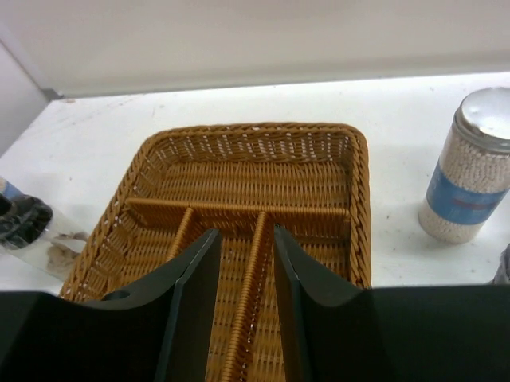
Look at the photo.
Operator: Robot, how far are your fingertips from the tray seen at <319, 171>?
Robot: 10.6 in
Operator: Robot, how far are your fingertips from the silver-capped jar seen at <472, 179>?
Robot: 8.1 in
